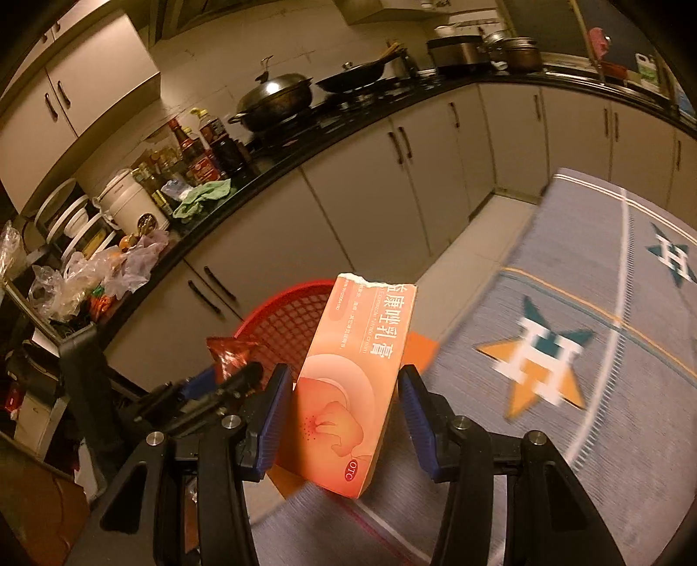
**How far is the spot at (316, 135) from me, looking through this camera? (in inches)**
27

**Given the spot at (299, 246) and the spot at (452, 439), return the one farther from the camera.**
spot at (299, 246)

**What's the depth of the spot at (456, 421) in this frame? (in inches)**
3

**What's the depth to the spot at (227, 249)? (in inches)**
25

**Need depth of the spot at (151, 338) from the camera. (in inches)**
23

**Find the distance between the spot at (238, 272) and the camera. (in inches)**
27

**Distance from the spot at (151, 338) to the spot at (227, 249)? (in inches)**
13

